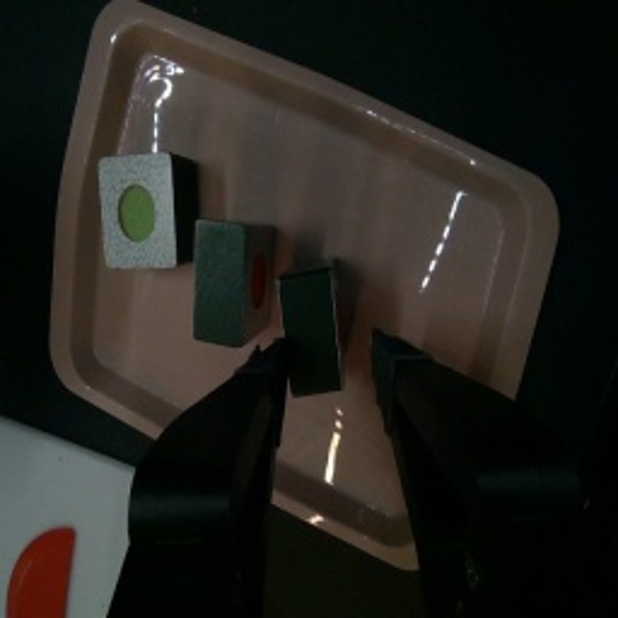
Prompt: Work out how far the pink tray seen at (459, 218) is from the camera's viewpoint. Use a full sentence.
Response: Measured from the camera, the pink tray seen at (459, 218) is 15.3 centimeters away.

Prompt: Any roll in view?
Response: No

